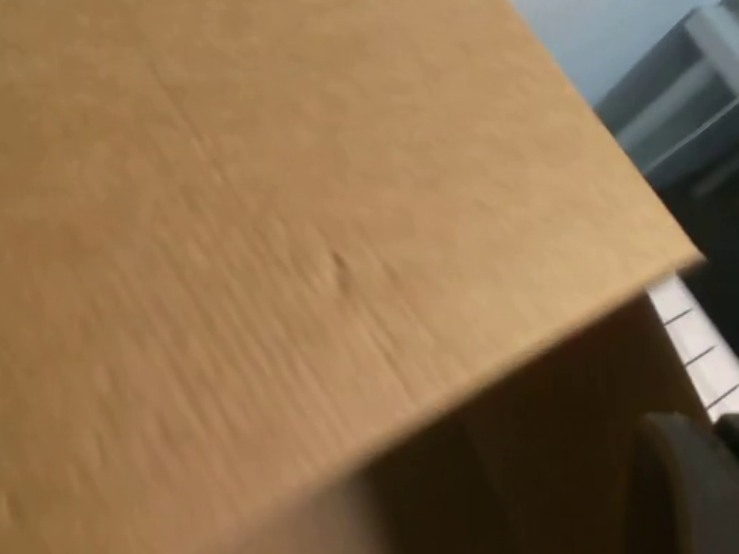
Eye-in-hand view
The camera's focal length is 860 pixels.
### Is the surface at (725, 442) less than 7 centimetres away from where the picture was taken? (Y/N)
N

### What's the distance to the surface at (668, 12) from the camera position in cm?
The surface at (668, 12) sits about 111.1 centimetres away.

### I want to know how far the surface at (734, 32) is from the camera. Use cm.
Maybe 114.0 centimetres.

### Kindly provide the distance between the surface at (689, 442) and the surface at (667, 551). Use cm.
Roughly 1.4 centimetres.

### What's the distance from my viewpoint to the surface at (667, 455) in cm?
10.2 centimetres or so.

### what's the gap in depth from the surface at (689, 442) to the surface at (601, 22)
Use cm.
Estimated 92.6 centimetres.

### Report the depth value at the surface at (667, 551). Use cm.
Depth: 9.7 centimetres.

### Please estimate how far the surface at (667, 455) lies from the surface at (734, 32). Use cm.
roughly 117.8 centimetres

